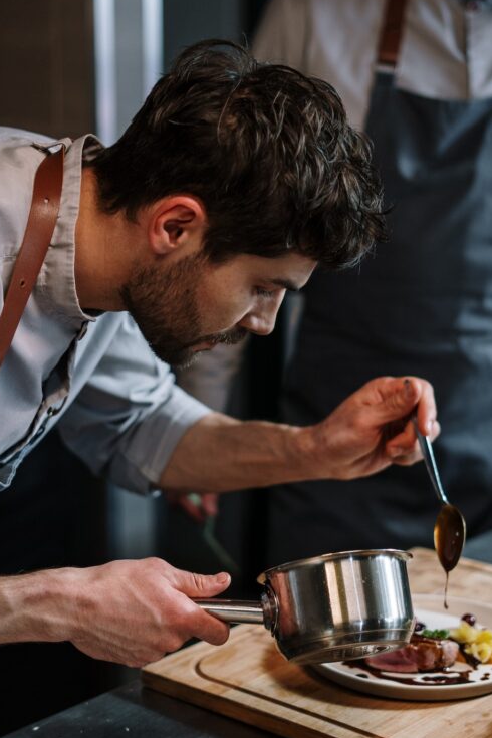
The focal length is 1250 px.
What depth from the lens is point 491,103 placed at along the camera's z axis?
2407 mm

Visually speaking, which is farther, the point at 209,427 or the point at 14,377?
the point at 209,427

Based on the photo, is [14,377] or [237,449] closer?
[14,377]

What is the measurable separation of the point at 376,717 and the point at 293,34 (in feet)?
5.02

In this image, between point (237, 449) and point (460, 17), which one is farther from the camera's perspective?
point (460, 17)

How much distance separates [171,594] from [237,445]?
0.58 m

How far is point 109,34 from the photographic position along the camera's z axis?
9.54 feet

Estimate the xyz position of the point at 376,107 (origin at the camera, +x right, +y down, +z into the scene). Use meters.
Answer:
(0.25, -0.51, 2.42)

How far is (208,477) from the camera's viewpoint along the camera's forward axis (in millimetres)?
1890

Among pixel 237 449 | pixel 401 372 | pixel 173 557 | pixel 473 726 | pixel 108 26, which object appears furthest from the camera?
pixel 173 557

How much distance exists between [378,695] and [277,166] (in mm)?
613

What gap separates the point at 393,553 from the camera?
1.37 m

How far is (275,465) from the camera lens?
6.05 ft

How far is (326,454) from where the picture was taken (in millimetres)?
1796

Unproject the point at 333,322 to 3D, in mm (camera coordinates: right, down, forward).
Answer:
(174, -92, 2483)

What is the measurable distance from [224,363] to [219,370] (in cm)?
2

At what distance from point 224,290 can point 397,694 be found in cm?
50

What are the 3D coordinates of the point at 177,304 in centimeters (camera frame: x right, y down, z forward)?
(-8, -8, 149)

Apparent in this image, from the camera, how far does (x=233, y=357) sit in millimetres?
2487

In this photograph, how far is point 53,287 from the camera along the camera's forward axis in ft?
4.82

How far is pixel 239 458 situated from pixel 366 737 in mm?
599

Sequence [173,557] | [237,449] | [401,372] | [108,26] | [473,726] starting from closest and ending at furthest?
[473,726] < [237,449] < [401,372] < [108,26] < [173,557]

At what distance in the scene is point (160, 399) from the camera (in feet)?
6.29
